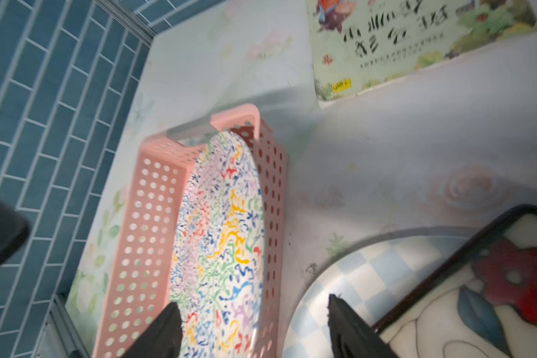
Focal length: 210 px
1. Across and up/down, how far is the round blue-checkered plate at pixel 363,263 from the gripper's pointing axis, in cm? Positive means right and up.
[10.2, -5.6]
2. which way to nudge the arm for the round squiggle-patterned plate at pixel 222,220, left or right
left
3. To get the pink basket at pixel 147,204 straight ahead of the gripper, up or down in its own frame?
down
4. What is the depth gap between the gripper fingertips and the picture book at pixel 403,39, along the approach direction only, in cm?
19.8
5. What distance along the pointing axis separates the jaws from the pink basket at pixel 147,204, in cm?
21.8
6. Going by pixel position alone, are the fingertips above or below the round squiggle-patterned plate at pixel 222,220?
below
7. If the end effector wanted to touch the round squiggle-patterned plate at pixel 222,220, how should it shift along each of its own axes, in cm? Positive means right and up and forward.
[-2.8, -3.4, 11.2]
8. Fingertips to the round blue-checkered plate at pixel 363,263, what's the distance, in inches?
5.6
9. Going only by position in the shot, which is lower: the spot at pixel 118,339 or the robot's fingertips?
the spot at pixel 118,339
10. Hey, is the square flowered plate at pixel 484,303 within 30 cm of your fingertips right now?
yep
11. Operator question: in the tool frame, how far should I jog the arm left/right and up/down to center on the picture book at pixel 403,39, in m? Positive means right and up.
[0.155, 0.117]
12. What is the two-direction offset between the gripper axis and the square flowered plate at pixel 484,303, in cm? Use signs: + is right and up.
[15.9, -4.2]
